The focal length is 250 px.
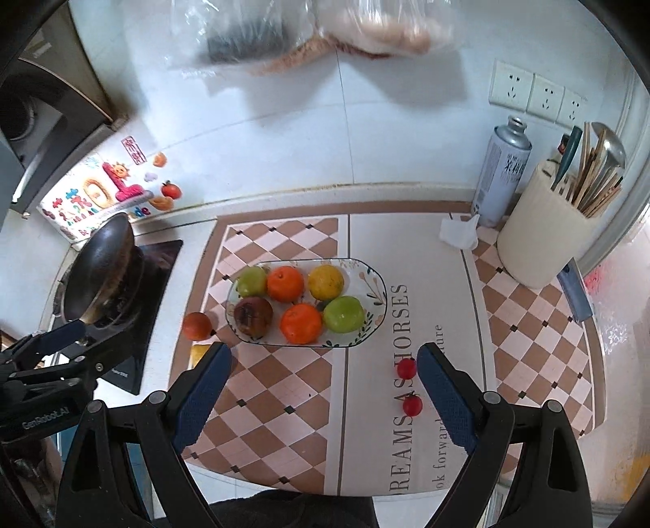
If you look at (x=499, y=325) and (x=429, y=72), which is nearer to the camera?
(x=429, y=72)

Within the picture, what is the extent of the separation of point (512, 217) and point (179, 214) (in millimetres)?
767

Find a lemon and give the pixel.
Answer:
(199, 352)

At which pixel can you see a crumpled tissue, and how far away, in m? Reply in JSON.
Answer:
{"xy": [459, 233], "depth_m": 0.439}

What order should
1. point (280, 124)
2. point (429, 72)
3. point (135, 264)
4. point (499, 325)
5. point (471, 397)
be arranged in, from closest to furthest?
point (471, 397) → point (429, 72) → point (499, 325) → point (280, 124) → point (135, 264)

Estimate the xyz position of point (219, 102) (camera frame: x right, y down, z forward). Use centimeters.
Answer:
(-18.3, -30.6, 33.5)

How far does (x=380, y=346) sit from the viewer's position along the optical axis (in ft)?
1.221

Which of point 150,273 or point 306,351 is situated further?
point 150,273

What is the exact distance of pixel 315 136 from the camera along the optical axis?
40.7 cm

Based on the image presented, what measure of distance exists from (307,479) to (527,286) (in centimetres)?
51.0

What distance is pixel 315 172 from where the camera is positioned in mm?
483

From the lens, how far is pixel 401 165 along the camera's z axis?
45.0 cm

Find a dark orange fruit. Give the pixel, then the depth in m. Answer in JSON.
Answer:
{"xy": [197, 326], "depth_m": 0.391}

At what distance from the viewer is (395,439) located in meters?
0.293

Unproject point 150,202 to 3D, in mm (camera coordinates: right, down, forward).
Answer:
(-474, -201, 547)

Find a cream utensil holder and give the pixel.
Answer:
[544, 227]

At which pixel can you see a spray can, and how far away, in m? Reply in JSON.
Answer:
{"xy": [504, 171], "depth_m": 0.328}

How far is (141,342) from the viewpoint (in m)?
0.434

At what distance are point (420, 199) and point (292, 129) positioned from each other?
12.19 inches

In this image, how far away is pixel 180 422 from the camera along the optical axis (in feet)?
0.200

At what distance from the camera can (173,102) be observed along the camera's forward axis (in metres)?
0.317

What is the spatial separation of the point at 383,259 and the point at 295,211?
0.228 m

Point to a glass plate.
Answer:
(375, 284)
